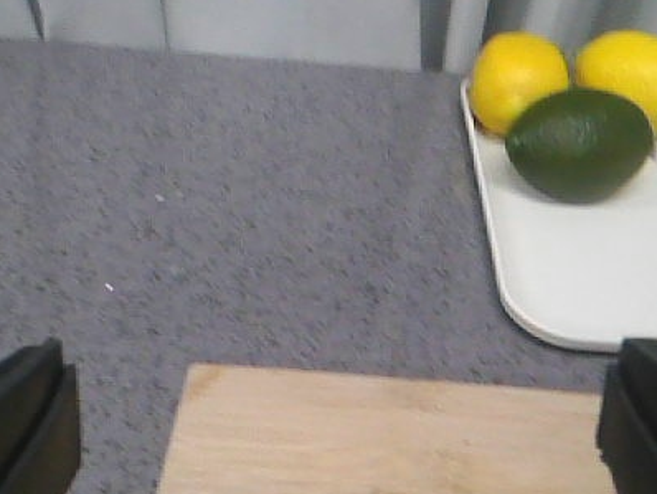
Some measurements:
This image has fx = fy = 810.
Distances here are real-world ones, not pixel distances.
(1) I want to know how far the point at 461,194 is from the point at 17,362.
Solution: 41.3 cm
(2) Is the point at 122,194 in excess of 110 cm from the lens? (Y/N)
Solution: N
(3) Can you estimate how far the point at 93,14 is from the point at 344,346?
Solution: 33.9 cm
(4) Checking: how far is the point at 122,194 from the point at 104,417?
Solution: 15.5 cm
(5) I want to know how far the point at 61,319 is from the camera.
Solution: 38.6 cm
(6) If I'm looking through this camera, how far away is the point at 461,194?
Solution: 48.9 cm
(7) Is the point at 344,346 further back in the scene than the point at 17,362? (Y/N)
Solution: Y
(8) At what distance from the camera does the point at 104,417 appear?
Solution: 34.8 cm
